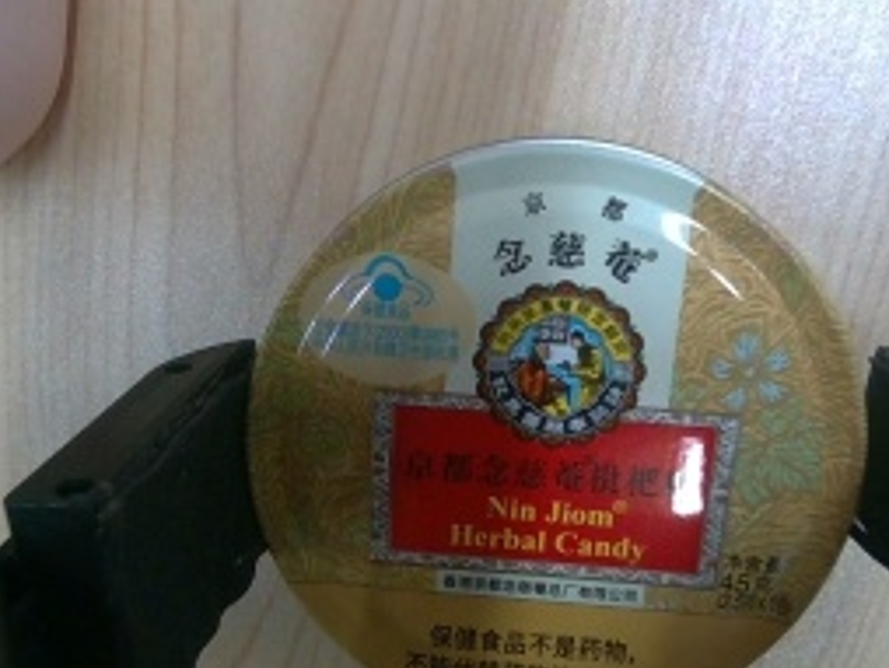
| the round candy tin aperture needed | 0.06 m. |
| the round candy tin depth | 0.08 m. |
